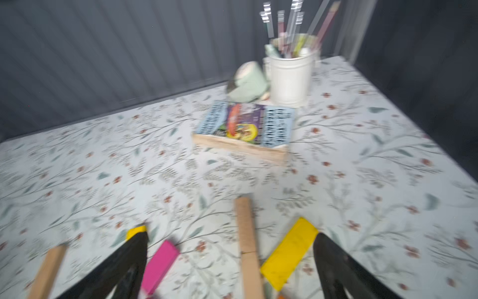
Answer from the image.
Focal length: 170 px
What horizontal-and-vertical displacement aligns the gripper with the yellow block? Answer: Right by 7.7 cm; down by 12.9 cm
In the approach direction, what's the distance between the fingertips and the yellow block? Answer: 8.1 cm
